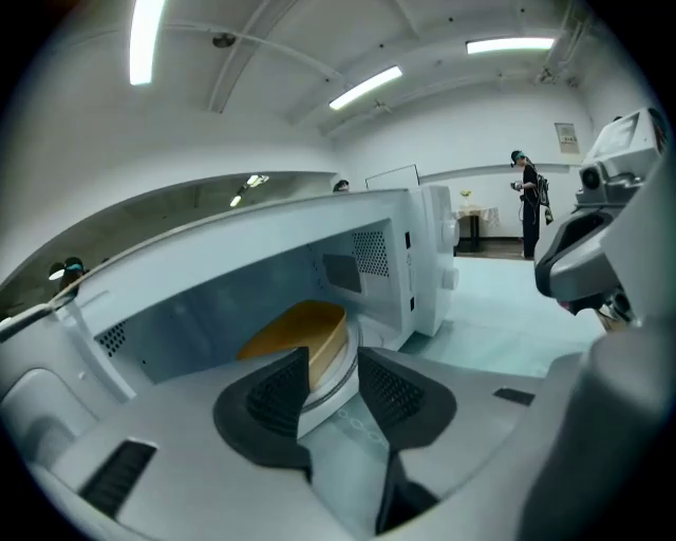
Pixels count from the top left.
Query: For this image, determine the depth of the spot at pixel (439, 308).
Result: 0.238 m
Query: Does the spot at pixel (268, 243) or the spot at pixel (346, 355) sit farther from the camera?
Result: the spot at pixel (346, 355)
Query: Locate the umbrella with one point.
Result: not found
Query: How far into the scene is the tan container, counting from the camera?
Result: 0.263 m
